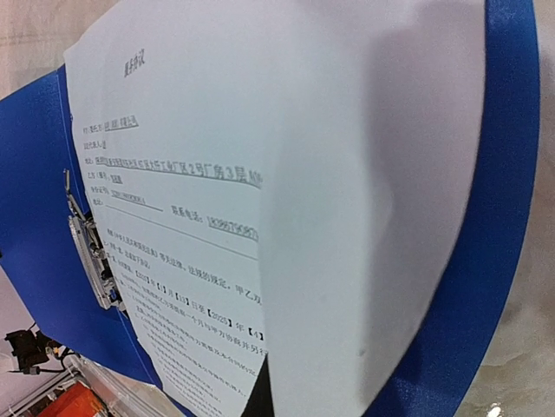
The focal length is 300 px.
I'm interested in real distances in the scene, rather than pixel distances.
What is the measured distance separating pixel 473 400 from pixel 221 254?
12.5cm

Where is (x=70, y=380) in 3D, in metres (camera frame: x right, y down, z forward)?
(-0.701, 0.580, 0.707)

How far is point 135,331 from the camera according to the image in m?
0.209

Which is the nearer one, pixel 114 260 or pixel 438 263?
pixel 438 263

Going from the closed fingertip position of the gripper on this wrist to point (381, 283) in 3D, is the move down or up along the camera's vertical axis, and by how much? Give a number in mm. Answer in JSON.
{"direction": "up", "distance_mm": 29}

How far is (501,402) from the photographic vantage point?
3.18 inches

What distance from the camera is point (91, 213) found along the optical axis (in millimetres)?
174

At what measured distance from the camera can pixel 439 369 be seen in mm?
88

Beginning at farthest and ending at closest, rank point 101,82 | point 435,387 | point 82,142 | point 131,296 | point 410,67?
point 131,296, point 82,142, point 101,82, point 435,387, point 410,67

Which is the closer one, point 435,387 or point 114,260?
point 435,387

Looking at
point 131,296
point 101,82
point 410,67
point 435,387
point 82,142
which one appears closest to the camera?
point 410,67

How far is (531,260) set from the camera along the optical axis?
0.065 m

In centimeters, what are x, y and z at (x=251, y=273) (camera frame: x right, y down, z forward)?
(-1.1, 2.5, 11.2)

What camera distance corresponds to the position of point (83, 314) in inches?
10.02

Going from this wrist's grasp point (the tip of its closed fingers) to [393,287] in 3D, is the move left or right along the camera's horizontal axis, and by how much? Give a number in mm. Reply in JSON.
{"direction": "right", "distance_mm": 34}

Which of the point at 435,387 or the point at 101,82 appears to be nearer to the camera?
the point at 435,387

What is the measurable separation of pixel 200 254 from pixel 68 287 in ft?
0.745

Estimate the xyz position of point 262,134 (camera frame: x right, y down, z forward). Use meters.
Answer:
(-0.005, -0.023, 0.089)

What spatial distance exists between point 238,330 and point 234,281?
2.9 centimetres

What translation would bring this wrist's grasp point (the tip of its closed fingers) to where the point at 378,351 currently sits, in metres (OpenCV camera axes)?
(0.035, 0.000, 0.003)

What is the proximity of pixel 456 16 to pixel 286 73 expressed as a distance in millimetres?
50

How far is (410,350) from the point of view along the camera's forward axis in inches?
3.56

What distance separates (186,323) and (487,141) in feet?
0.528

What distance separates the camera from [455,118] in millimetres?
62

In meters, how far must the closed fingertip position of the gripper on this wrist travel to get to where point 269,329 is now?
0.026

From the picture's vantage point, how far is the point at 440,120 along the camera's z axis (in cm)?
6.4
